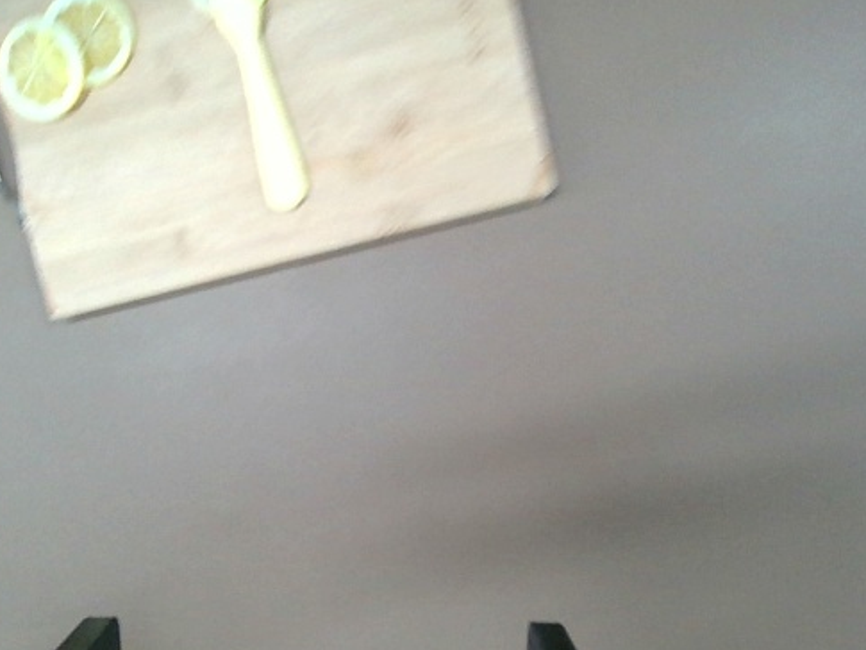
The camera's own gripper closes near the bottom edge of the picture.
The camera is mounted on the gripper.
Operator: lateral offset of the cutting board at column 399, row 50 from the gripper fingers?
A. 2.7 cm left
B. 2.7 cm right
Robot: B.
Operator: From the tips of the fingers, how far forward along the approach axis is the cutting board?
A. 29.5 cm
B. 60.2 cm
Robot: A.
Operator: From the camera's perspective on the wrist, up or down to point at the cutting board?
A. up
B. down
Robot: A.
